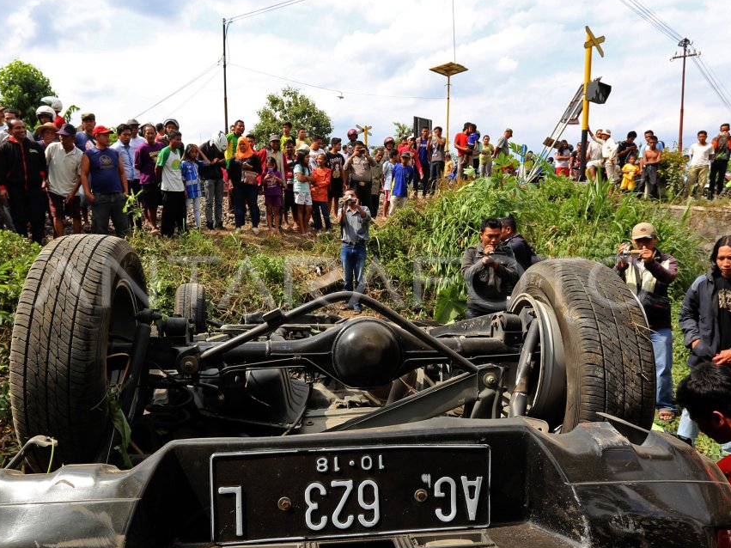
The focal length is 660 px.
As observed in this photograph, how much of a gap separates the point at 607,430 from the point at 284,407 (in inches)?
62.3

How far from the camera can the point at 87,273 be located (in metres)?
2.51

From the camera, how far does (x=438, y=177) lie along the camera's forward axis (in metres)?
15.2

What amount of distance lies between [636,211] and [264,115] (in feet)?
88.4

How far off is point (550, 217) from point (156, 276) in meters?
5.58

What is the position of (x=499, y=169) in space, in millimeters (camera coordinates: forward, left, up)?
(11003, -2201, 1720)

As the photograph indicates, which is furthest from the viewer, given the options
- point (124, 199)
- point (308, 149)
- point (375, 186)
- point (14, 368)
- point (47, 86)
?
point (47, 86)

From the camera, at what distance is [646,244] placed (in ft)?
18.6

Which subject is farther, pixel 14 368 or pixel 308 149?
pixel 308 149

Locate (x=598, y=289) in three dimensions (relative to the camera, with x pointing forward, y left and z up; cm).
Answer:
(278, -96, -7)

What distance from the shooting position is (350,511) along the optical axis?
5.79 ft

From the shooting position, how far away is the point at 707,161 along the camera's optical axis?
15.2 metres

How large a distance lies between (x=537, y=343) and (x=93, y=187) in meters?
7.40

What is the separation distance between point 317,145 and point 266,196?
1.53 metres

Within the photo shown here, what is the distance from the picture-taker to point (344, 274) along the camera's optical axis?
9.36 meters

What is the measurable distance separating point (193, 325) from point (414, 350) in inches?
50.7

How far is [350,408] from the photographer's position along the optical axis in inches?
133

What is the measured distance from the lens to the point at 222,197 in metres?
11.3

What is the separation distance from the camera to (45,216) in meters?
8.42

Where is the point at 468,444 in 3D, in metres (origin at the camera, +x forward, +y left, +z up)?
(1.81, -0.28, -0.47)

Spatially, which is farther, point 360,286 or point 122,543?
point 360,286

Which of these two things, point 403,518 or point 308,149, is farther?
point 308,149

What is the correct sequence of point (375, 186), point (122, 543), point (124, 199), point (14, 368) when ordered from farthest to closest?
point (375, 186)
point (124, 199)
point (14, 368)
point (122, 543)
